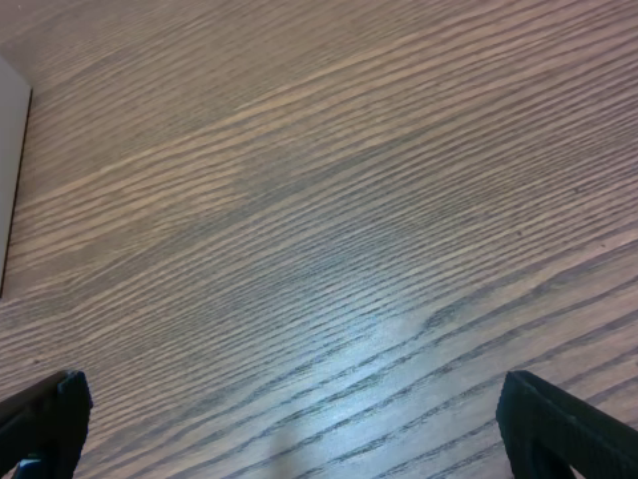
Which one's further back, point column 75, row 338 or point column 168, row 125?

point column 168, row 125

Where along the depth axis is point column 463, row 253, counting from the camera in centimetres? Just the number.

19.5

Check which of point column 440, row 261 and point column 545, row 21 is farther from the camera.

point column 545, row 21

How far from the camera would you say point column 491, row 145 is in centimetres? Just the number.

21.9

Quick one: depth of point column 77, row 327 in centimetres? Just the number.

21.1

